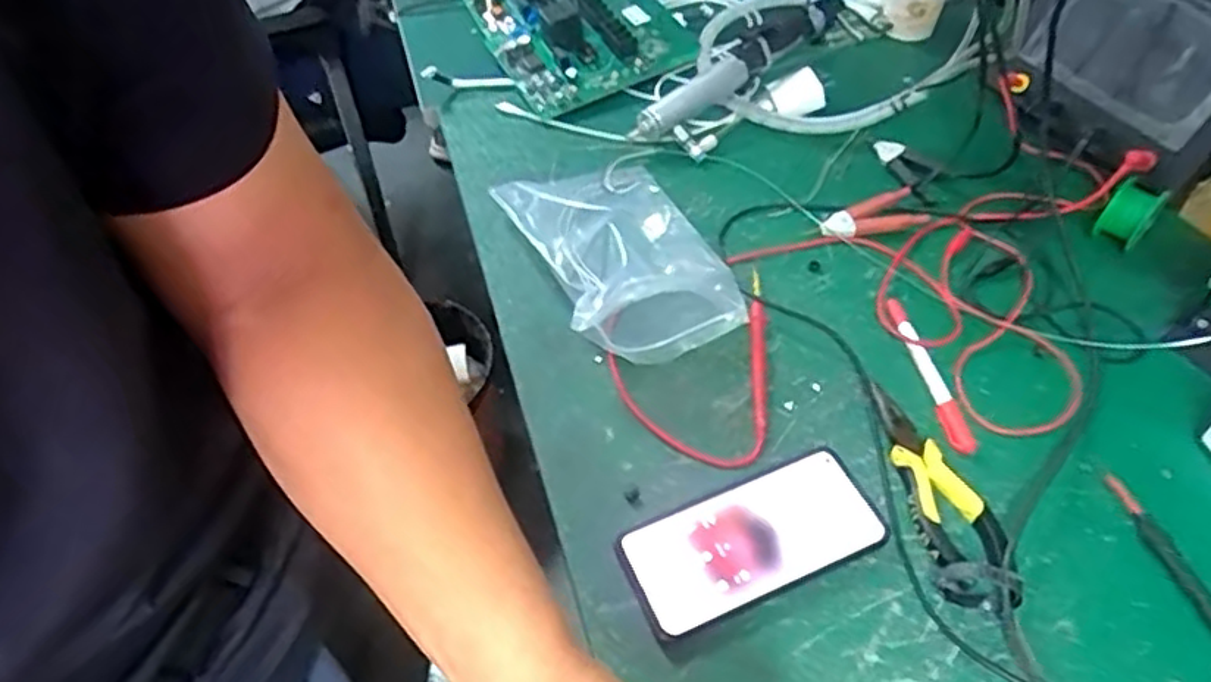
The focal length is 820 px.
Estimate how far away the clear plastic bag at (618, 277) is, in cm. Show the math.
Edge pixels: (489, 189), (746, 321)
Physical size across the view ≈ 23.2 cm
Size in pixels = √((746 - 489)² + (321 - 189)²) = 289 px
Distance = focal length × physical size / size in pixels = 820 × 23.2 / 289 = 65.8 cm
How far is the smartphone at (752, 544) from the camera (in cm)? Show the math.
Edge pixels: (637, 592), (859, 489)
Physical size across the view ≈ 15.5 cm
Size in pixels = √((859 - 637)² + (592 - 489)²) = 245 px
Distance = focal length × physical size / size in pixels = 820 × 15.5 / 245 = 51.9 cm
